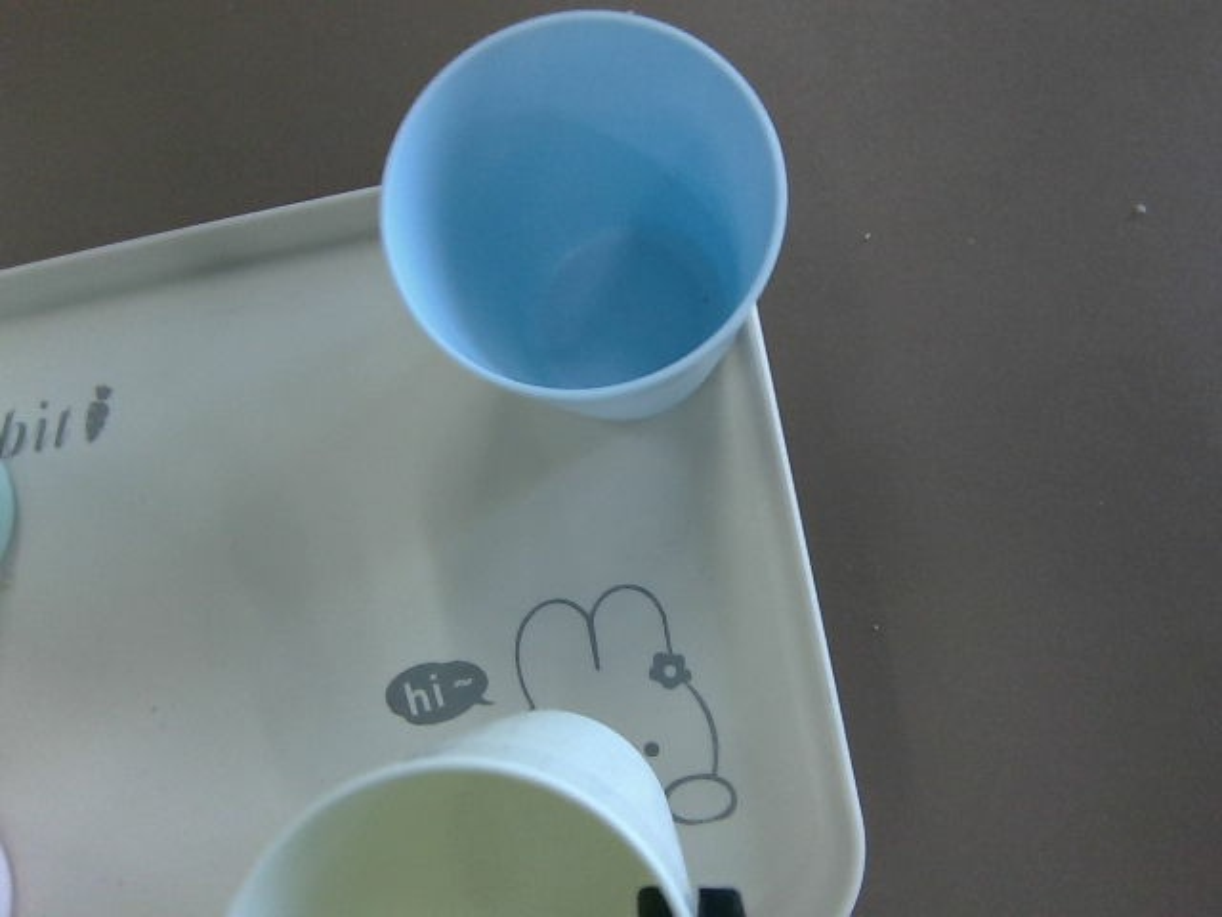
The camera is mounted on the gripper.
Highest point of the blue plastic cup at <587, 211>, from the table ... 9 centimeters.
